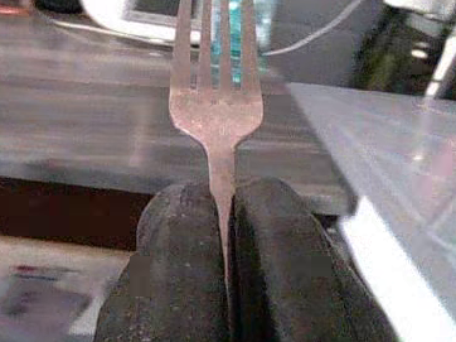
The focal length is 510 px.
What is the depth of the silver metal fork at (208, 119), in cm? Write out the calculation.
Physical span ≈ 2.1 cm
Edges: (173, 119), (261, 119)
Span in pixels = 261 - 173 = 88 px
Depth = focal length × physical span / span in pixels = 510 × 2.1 / 88 = 12.2 cm
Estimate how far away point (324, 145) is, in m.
0.473
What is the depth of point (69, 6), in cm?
88.3
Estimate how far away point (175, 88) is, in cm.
12.7
